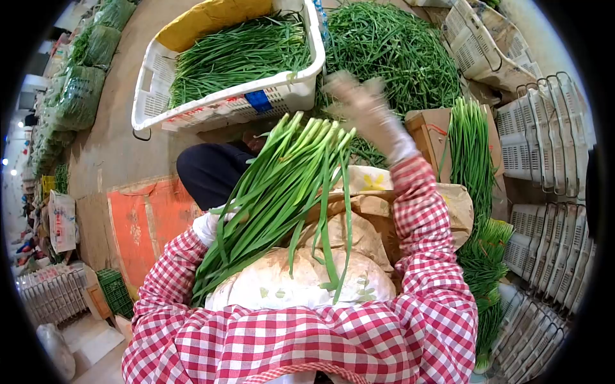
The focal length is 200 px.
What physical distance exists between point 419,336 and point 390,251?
29.4cm

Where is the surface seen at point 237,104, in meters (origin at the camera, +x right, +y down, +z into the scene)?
(-0.204, -0.282, 0.549)

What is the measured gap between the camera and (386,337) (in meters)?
0.111

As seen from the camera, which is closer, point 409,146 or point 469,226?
point 409,146

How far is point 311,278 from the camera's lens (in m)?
0.207

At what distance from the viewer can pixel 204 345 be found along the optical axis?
117 mm

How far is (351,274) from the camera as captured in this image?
211 millimetres

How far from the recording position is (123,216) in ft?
3.073

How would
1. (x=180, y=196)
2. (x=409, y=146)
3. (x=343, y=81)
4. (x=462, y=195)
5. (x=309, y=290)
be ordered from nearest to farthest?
(x=309, y=290) → (x=409, y=146) → (x=343, y=81) → (x=462, y=195) → (x=180, y=196)

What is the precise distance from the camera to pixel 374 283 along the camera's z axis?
0.226 meters

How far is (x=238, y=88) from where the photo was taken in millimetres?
424

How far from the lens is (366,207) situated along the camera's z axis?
36.2cm

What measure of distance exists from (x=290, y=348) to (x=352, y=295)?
104 mm

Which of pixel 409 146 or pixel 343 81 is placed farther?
pixel 343 81

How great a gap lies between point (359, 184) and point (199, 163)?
36.4 centimetres

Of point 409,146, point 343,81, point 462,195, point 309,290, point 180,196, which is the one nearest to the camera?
point 309,290

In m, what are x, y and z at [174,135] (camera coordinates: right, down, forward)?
(-0.670, -0.311, 0.841)

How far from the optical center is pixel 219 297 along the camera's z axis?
215 mm

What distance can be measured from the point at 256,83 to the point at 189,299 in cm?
48.9

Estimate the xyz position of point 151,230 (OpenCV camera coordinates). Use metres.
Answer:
(-0.888, 0.213, 0.897)

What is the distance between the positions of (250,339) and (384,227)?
1.161 ft

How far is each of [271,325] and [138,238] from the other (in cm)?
131.2
